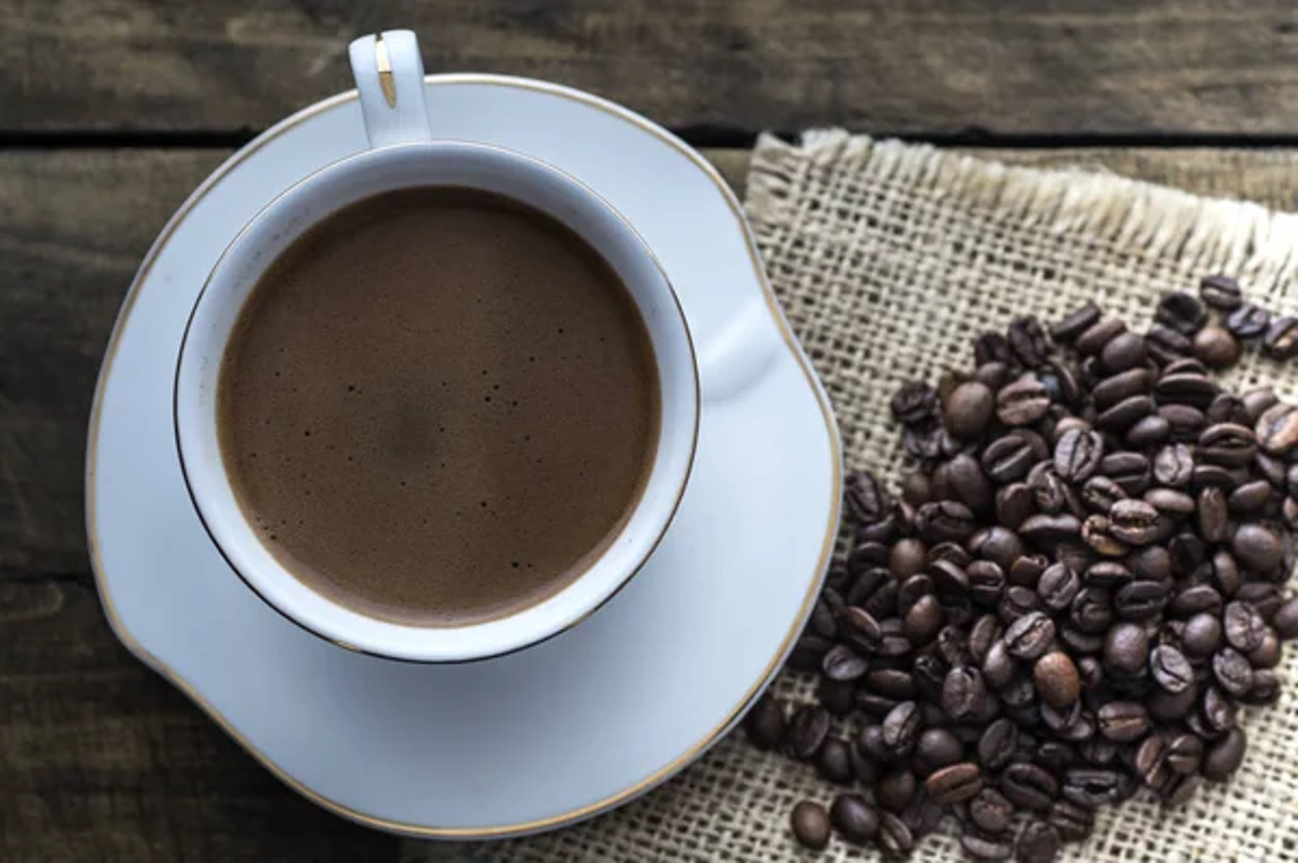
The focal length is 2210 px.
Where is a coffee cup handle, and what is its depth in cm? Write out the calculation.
Position in the image: (390, 87)
Endpoints: (381, 33), (401, 141)
Apparent size = sqrt((401 - 381)^2 + (141 - 33)^2) = 110 px
Real size ≈ 1.9 cm
Distance from the camera = focal length * real size / apparent size = 2210 * 1.9 / 110 = 38.2 cm
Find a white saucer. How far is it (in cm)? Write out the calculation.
Position in the image: (554, 686)
Endpoints: (146, 660), (814, 381)
Apparent size = sqrt((814 - 146)^2 + (660 - 381)^2) = 724 px
Real size ≈ 13.8 cm
Distance from the camera = focal length * real size / apparent size = 2210 * 13.8 / 724 = 42.1 cm
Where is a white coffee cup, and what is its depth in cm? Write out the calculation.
Position in the image: (388, 174)
Endpoints: (392, 31), (461, 658)
Apparent size = sqrt((461 - 392)^2 + (658 - 31)^2) = 631 px
Real size ≈ 11.1 cm
Distance from the camera = focal length * real size / apparent size = 2210 * 11.1 / 631 = 38.9 cm
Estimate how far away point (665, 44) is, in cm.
47.0
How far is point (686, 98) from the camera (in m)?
0.47
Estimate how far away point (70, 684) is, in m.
0.46
